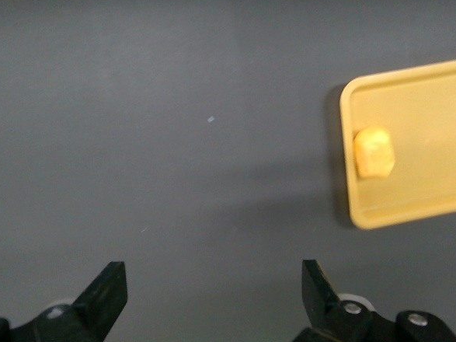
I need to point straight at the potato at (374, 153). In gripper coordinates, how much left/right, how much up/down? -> Right 23.4 cm, up 5.5 cm
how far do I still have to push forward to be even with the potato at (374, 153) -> 32.3 cm
